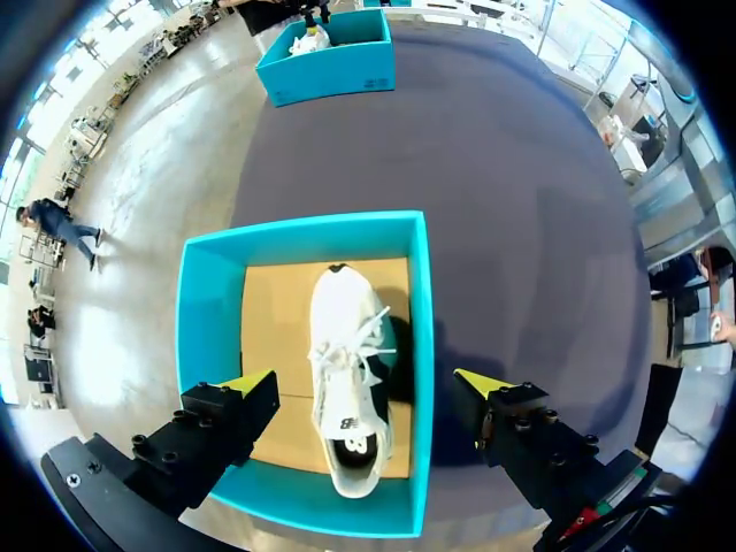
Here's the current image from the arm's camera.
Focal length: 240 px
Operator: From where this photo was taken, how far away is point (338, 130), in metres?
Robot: Around 0.427 metres.
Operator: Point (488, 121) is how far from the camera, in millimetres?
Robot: Around 398 millimetres.
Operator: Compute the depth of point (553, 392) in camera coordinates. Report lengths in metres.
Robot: Around 0.290 metres.
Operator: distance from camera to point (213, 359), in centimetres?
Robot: Around 29.4 centimetres.
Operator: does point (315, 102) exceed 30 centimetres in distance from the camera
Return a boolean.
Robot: True
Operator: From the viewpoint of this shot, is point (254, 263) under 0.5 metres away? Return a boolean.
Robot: True
